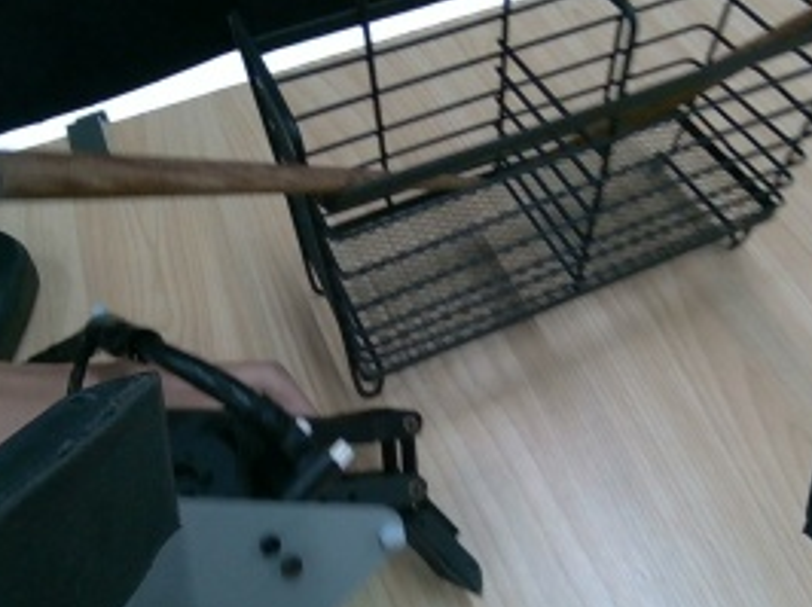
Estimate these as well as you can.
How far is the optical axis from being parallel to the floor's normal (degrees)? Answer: 36°
